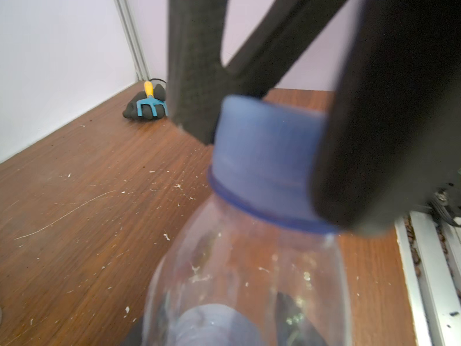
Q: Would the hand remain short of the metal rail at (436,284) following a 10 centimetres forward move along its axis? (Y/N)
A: N
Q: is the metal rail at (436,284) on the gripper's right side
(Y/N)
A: Y
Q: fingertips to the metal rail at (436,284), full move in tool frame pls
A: 21.6 centimetres right, 7.7 centimetres down and 6.8 centimetres forward
